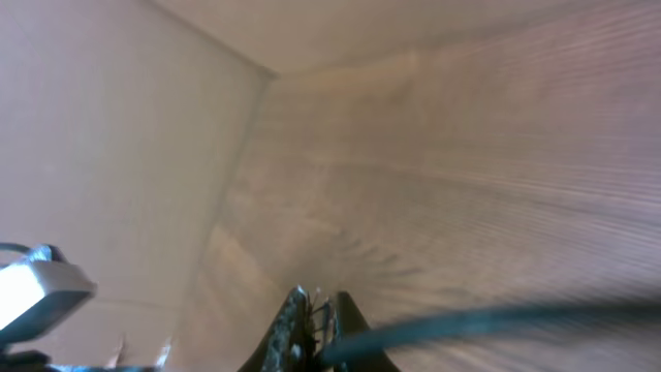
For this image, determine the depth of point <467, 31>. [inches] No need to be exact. 14 in
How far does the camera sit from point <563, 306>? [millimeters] 225 mm
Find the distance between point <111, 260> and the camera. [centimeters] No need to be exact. 72 cm
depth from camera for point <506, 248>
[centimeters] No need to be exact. 27 cm
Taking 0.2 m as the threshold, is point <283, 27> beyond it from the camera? Yep
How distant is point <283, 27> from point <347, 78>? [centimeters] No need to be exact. 13 cm
